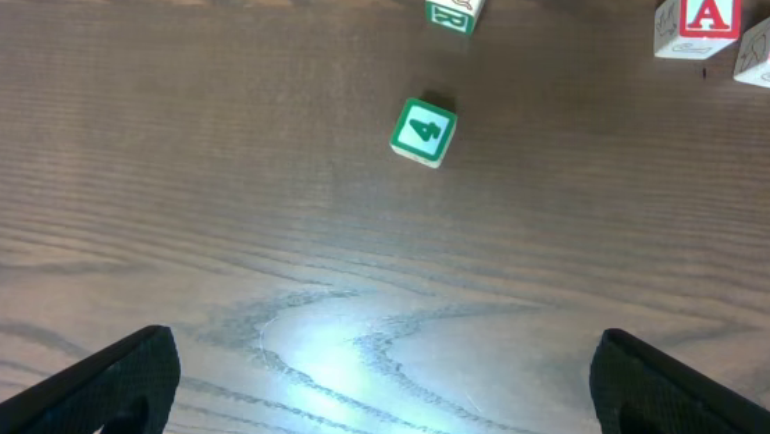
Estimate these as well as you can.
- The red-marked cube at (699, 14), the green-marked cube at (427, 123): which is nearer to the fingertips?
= green-marked cube
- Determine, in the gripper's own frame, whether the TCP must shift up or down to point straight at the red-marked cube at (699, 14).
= up
